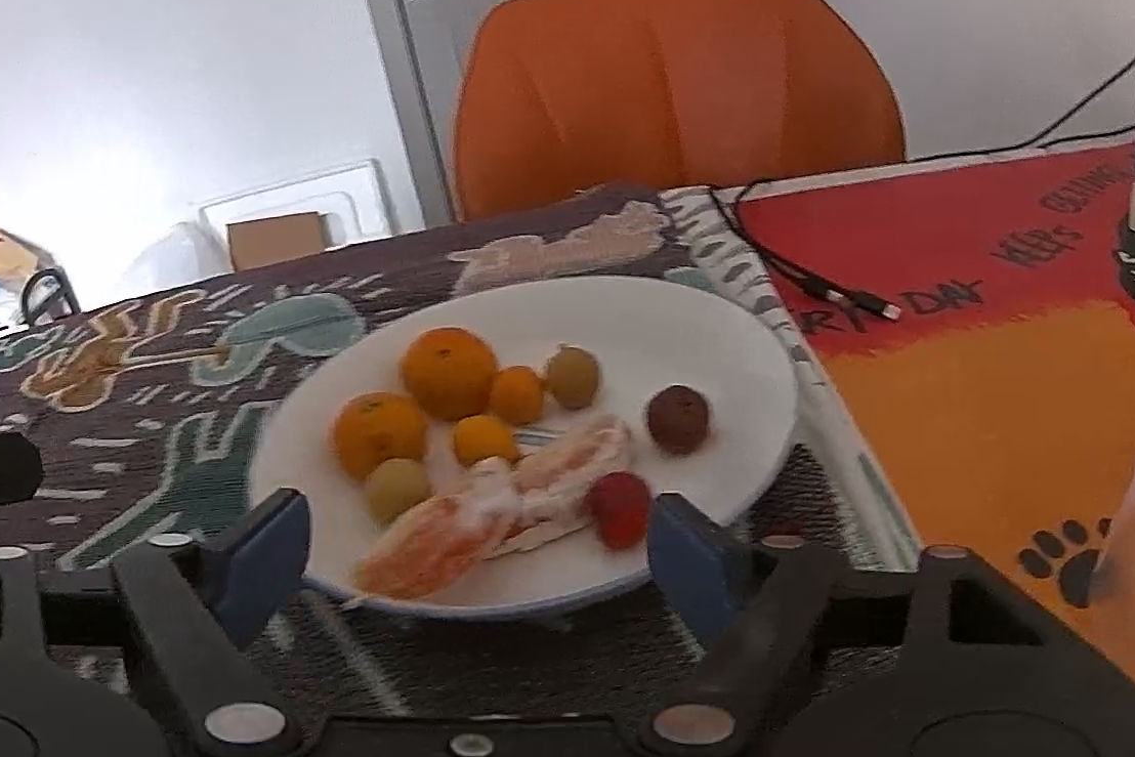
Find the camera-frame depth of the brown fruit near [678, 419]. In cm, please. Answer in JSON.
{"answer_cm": 27.7}
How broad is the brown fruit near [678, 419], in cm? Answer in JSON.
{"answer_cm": 2.5}
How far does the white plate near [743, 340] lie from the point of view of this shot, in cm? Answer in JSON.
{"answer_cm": 29.3}
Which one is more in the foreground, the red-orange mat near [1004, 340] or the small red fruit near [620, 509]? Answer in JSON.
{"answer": "small red fruit"}
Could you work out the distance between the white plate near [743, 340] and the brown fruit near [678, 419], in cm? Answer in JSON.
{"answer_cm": 4.5}
